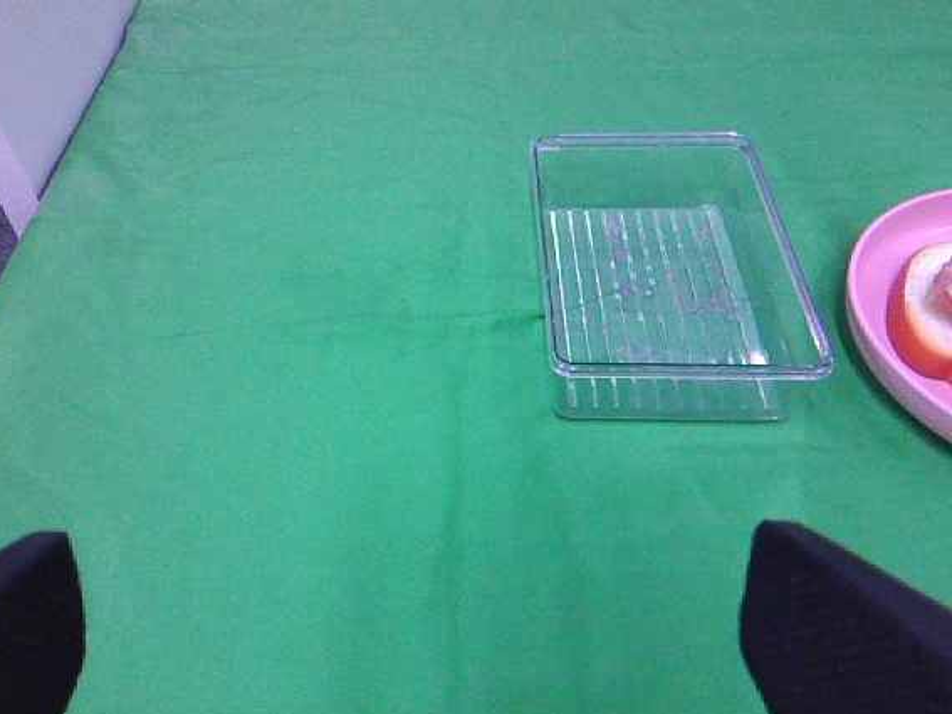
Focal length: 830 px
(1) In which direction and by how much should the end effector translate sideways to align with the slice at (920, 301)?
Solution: Close to 282 millimeters right.
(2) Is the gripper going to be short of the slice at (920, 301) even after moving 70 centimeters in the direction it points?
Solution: no
